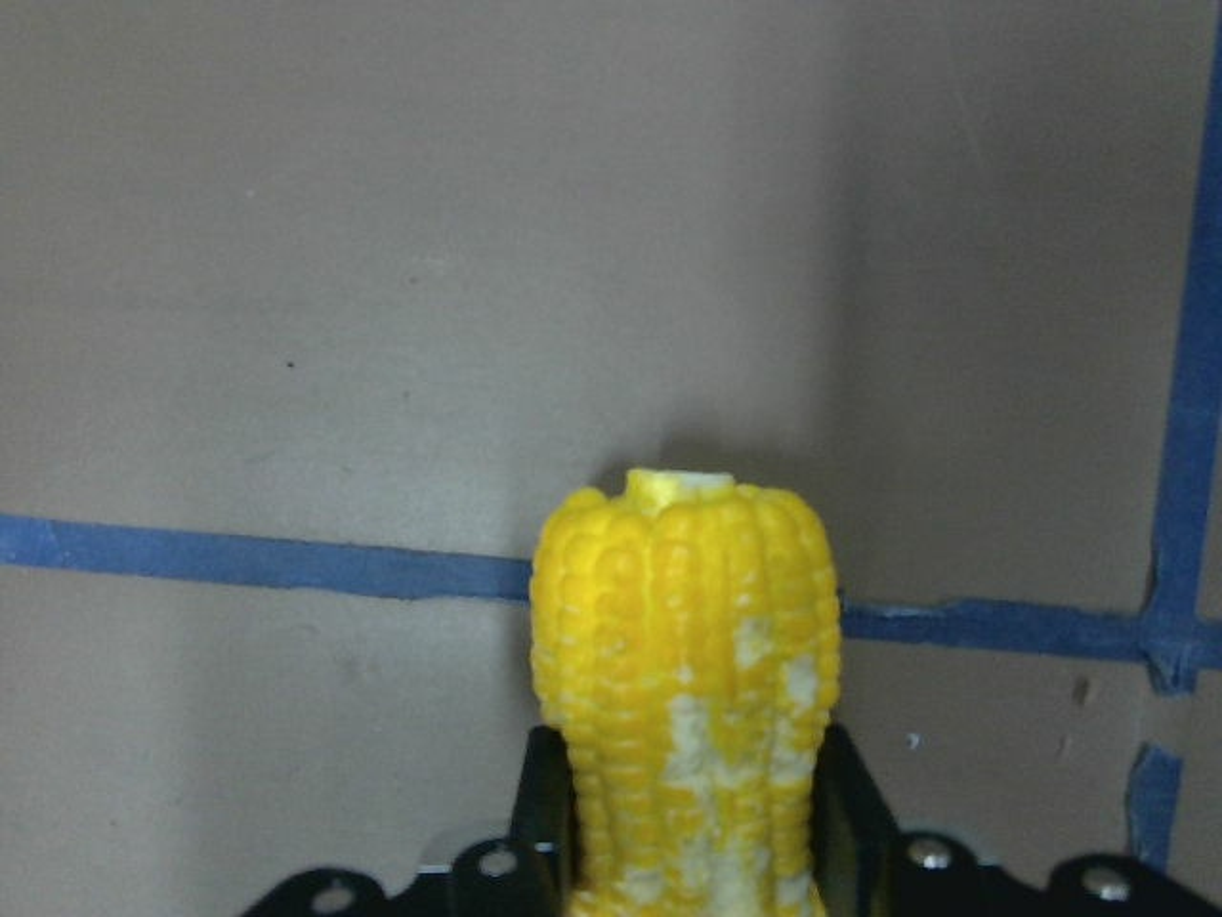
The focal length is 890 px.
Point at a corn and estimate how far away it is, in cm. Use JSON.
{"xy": [690, 669], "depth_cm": 12.3}
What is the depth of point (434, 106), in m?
0.165
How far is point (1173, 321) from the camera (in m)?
0.162
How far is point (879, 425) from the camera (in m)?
0.167
